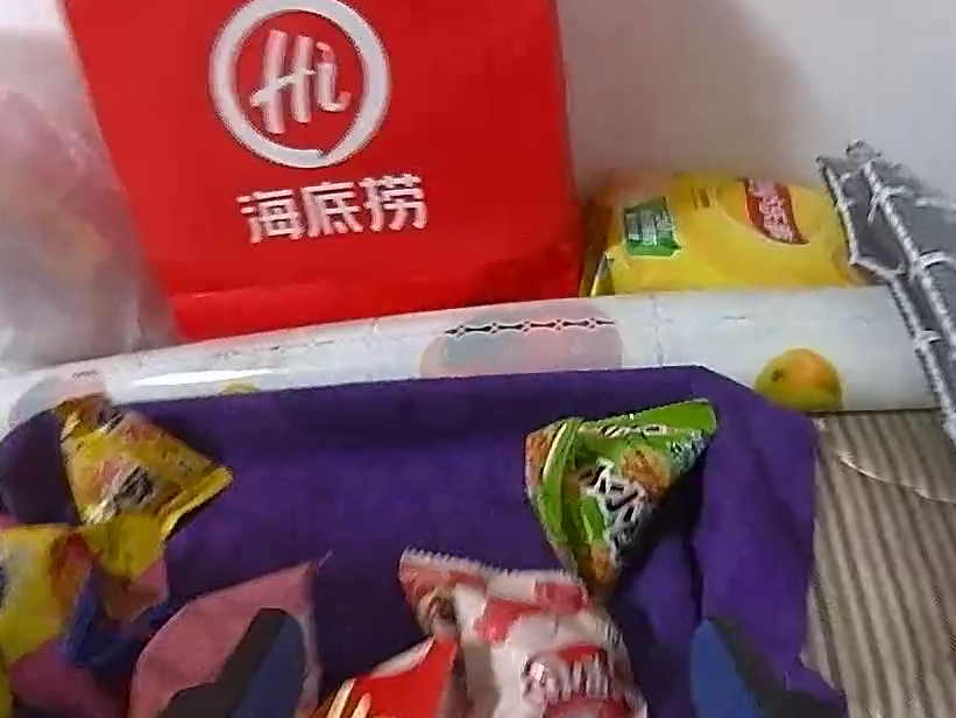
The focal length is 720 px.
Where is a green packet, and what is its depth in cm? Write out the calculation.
Location: (611, 484)
Edge pixels: (545, 426), (659, 504)
Span in the image = √((659 - 545)² + (504 - 426)²) = 138 px
Real span ≈ 4.5 cm
Depth = focal length × real span / span in the image = 720 × 4.5 / 138 = 23.5 cm
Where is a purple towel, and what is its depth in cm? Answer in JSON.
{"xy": [368, 484], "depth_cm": 29.3}
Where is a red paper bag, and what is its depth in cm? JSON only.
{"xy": [321, 65], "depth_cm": 26.8}
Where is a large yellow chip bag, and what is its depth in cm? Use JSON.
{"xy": [719, 233], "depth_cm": 33.9}
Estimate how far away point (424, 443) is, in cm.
29.9
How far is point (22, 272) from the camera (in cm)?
32.4
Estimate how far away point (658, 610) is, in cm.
22.7
